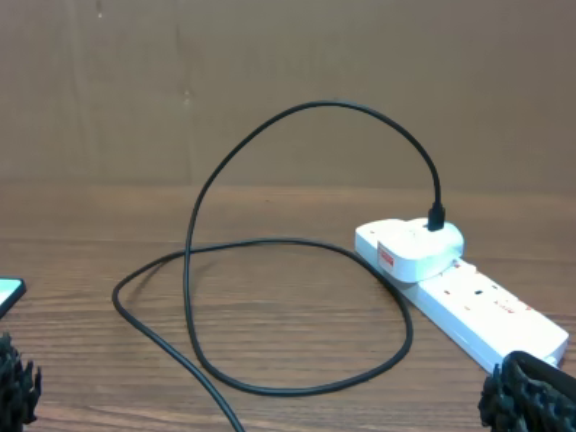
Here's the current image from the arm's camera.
Of the spot at (39, 239) and the spot at (556, 344), which is a longer way from the camera?
Answer:
the spot at (39, 239)
The spot at (288, 266) vs the spot at (308, 406): how much deeper into the scene is the first?
Answer:
15.0 centimeters
Which is the far one, the spot at (234, 183) or the spot at (508, 261)?
Answer:
the spot at (234, 183)
depth from camera for the spot at (317, 397)
Answer:
32.2 centimeters
For the log: distance between the spot at (308, 406) and the spot at (317, 397)?
Answer:
0.9 centimeters
